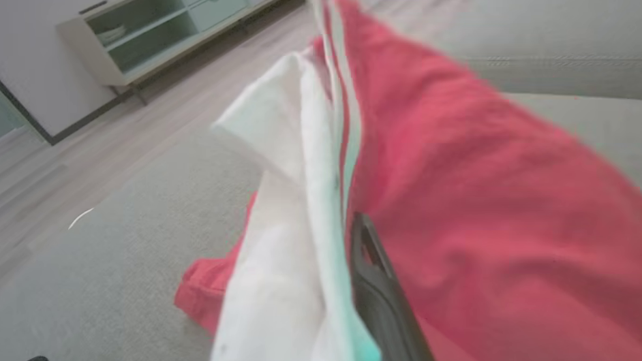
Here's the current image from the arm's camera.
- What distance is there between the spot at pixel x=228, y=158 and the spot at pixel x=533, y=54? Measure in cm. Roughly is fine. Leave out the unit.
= 40
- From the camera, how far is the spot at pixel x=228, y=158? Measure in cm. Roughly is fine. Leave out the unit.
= 37
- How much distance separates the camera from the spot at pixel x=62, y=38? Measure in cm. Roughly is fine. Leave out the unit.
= 190
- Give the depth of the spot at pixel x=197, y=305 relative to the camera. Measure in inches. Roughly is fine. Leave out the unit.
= 8
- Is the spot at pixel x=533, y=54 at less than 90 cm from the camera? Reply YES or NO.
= YES
